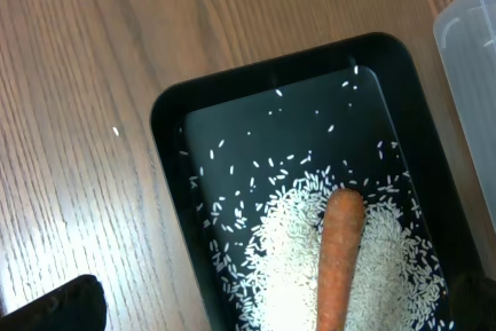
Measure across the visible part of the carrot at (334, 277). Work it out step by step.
Physical size ≈ 2.3 cm
Edges: (319, 275), (351, 281)
Size in pixels = √((351 - 319)² + (281 - 275)²) = 33 px
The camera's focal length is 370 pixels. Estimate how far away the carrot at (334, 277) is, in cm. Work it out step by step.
Depth = focal length × physical size / size in pixels = 370 × 2.3 / 33 = 25.8 cm
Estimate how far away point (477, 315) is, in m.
0.086
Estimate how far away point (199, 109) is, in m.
0.278
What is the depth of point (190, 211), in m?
0.267
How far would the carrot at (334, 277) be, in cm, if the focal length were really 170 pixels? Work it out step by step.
Depth = focal length × physical size / size in pixels = 170 × 2.3 / 33 = 11.8 cm
